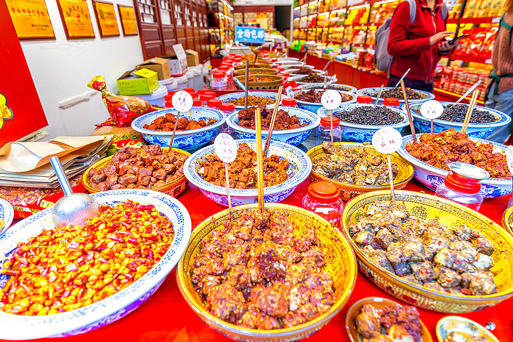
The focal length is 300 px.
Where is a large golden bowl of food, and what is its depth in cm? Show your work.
Location: (357, 168)
Edges: (310, 159), (413, 175)
Apparent size = sqrt((413 - 310)^2 + (175 - 159)^2) = 104 px
Physical size ≈ 35.1 cm
Depth = focal length * physical size / apparent size = 300 * 35.1 / 104 = 101.2 cm
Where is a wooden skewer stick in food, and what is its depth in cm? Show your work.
Location: (259, 162)
Edges: (257, 107), (261, 213)
Apparent size = sqrt((261 - 257)^2 + (213 - 107)^2) = 106 px
Physical size ≈ 26.1 cm
Depth = focal length * physical size / apparent size = 300 * 26.1 / 106 = 73.9 cm
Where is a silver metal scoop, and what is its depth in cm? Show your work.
Location: (72, 202)
Edges: (51, 157), (81, 225)
Apparent size = sqrt((81 - 51)^2 + (225 - 157)^2) = 74 px
Physical size ≈ 18.7 cm
Depth = focal length * physical size / apparent size = 300 * 18.7 / 74 = 75.8 cm
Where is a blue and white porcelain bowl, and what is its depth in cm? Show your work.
Location: (251, 194)
Edges: (190, 181), (311, 169)
Apparent size = sqrt((311 - 190)^2 + (181 - 169)^2) = 122 px
Physical size ≈ 36.3 cm
Depth = focal length * physical size / apparent size = 300 * 36.3 / 122 = 89.3 cm
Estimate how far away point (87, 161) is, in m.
1.084
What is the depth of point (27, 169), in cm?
89.6
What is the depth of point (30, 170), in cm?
91.2
